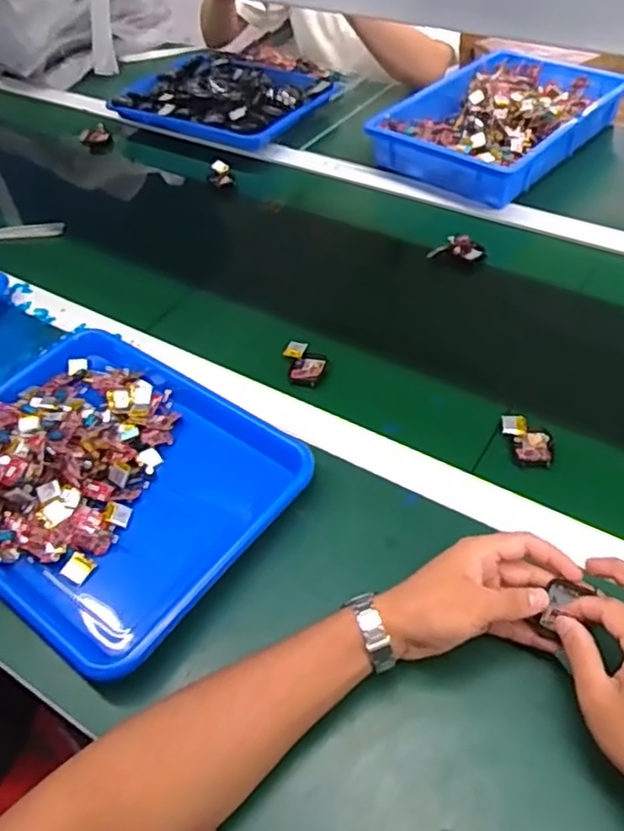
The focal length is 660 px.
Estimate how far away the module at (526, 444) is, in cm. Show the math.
Endpoints: (519, 414), (519, 466)
True size ≈ 4.8 cm
Size in pixels = 466 - 414 = 52 px
Distance from the camera = focal length × true size / size in pixels = 660 × 4.8 / 52 = 60.9 cm
